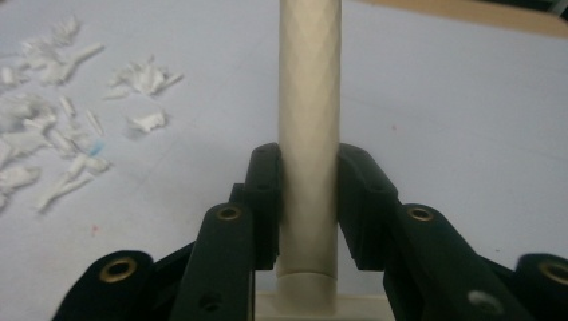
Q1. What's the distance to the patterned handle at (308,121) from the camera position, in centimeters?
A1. 9.3 centimeters

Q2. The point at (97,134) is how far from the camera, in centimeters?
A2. 20.6 centimeters

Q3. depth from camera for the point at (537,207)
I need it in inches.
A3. 6.9 inches

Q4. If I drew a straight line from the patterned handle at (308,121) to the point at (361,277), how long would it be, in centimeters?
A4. 9.9 centimeters

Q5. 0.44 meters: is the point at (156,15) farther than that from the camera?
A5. no

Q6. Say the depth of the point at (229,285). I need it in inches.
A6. 2.1 inches

